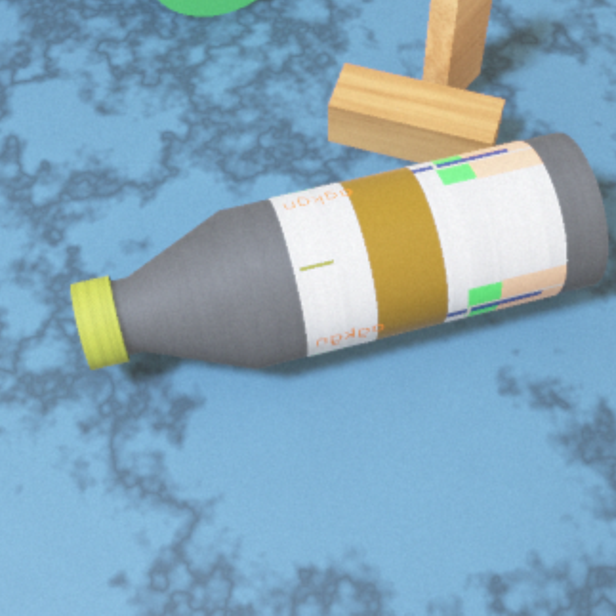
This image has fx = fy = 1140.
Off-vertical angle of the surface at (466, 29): 0 deg
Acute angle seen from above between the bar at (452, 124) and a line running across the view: 17 deg
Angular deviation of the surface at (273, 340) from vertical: 16 deg
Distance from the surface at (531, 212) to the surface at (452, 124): 7.1 cm
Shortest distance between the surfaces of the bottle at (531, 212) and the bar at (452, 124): 1.1 cm
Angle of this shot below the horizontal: 61 deg
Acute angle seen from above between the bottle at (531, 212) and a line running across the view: 15 deg
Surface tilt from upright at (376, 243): 68 deg
